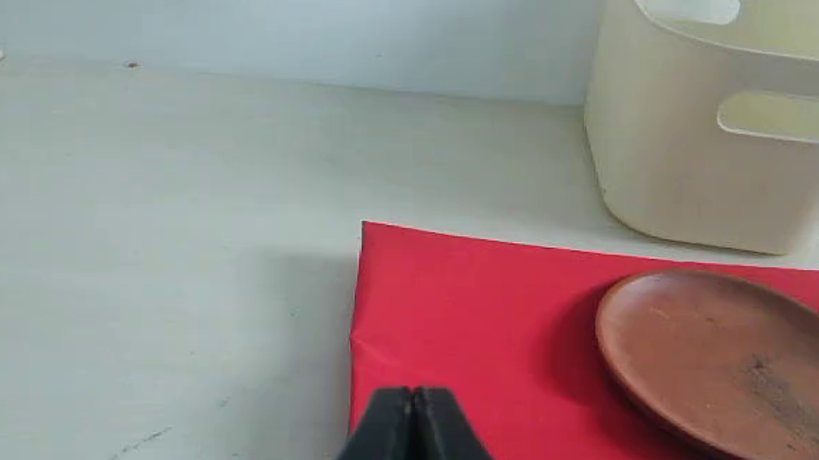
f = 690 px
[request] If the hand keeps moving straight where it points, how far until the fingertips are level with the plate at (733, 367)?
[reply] For the fingertips to be even with the plate at (733, 367), the arm must advance 22 cm.
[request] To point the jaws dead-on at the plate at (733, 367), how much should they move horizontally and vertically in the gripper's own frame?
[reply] To center the plate at (733, 367) on the tool axis, the gripper moves 17 cm to the right and 11 cm down.
